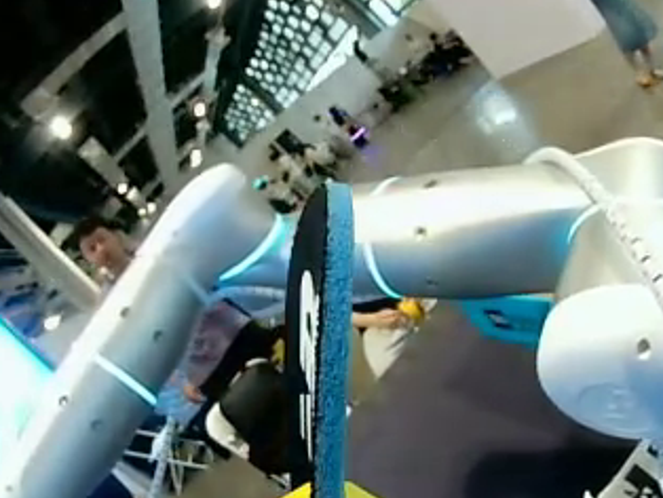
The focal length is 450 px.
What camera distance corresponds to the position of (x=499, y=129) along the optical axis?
447.7 cm

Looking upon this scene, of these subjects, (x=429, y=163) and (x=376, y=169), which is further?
(x=376, y=169)

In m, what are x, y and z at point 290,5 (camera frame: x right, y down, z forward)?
(-0.721, -4.445, 7.156)

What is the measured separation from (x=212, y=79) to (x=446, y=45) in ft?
13.671

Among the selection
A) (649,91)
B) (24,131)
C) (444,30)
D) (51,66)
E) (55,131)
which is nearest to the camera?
(649,91)

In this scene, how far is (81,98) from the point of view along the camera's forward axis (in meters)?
6.066

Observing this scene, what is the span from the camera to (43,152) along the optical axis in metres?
6.213

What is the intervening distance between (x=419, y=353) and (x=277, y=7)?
790.4 cm

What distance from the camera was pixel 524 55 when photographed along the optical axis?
17.615ft

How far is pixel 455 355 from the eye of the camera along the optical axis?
901 millimetres

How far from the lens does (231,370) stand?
6.502 feet

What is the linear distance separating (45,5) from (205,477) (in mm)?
5655

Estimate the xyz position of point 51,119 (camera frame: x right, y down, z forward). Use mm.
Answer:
(-4349, -2237, 5834)

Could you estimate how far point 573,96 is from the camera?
3714 millimetres

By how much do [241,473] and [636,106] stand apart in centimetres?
404.8

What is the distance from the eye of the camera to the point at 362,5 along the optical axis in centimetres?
678.0

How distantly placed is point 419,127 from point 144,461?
5809 millimetres

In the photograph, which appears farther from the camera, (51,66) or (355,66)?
(355,66)

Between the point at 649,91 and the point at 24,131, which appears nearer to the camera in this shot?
the point at 649,91

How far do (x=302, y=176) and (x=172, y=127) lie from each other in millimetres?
2585

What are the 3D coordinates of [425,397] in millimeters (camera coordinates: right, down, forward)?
(196, 304, 868)

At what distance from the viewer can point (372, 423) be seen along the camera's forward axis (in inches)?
36.71

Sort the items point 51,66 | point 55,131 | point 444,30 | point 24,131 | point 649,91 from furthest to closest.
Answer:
1. point 444,30
2. point 55,131
3. point 24,131
4. point 51,66
5. point 649,91
